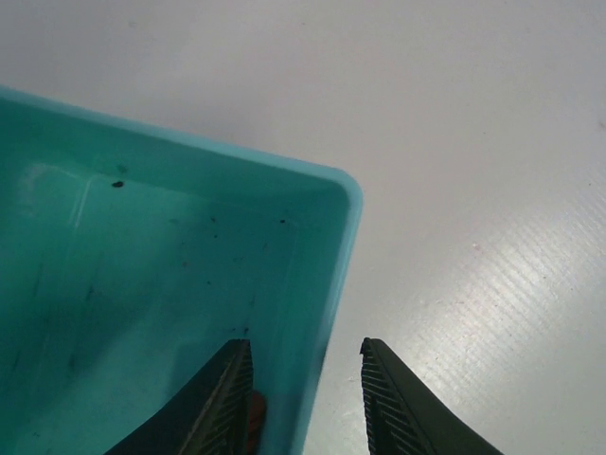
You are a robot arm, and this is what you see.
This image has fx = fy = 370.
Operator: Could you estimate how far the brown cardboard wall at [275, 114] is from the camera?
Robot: no brown cardboard wall in this image
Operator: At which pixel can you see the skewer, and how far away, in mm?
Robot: skewer not found
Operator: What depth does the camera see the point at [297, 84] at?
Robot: 161 mm
